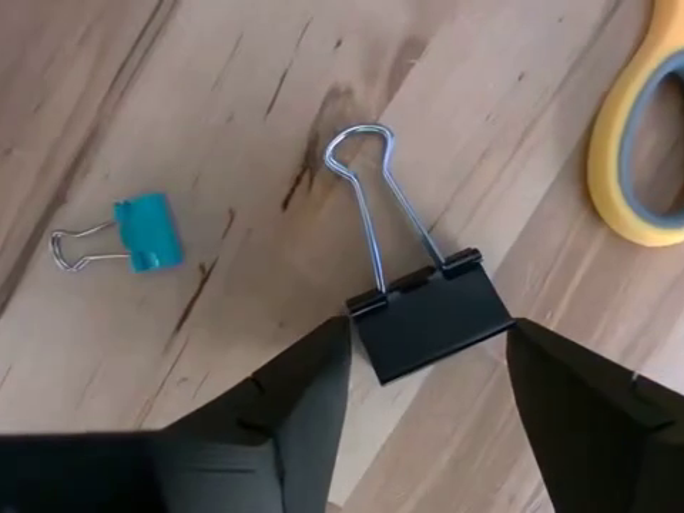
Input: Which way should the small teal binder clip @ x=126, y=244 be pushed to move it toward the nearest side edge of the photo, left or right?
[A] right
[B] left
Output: B
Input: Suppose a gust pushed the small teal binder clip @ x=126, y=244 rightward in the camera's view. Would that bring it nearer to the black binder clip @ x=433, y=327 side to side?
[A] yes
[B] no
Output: A
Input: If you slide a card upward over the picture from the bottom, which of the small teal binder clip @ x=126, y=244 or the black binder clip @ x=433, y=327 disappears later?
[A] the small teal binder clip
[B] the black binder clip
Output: A
